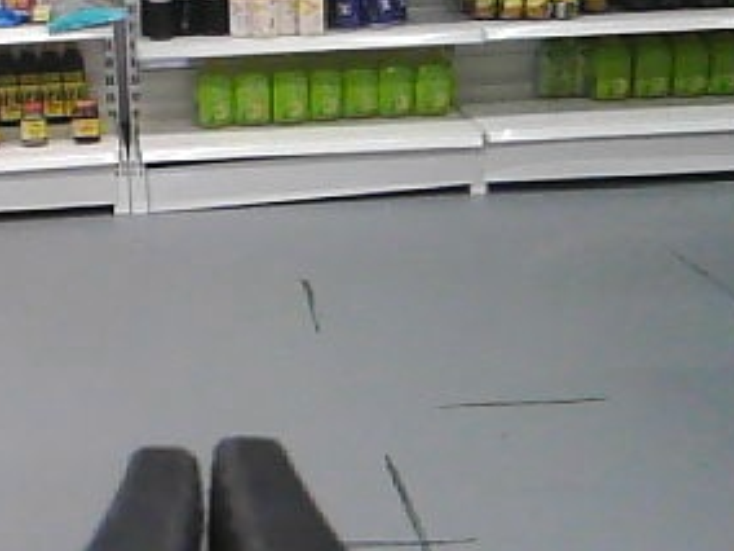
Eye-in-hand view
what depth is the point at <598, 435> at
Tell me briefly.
In camera coordinates, the point at <598, 435> has a depth of 2.2 metres.
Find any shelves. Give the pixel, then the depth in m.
<298, 174>, 3.3 metres
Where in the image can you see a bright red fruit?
No bright red fruit in view, so I can't say.
